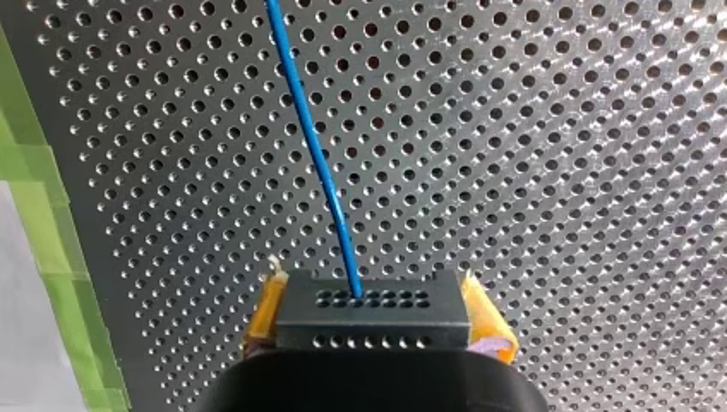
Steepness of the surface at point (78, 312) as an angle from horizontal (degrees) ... 1 deg
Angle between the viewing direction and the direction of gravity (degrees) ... 26 deg
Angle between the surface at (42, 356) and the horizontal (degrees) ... 5 deg
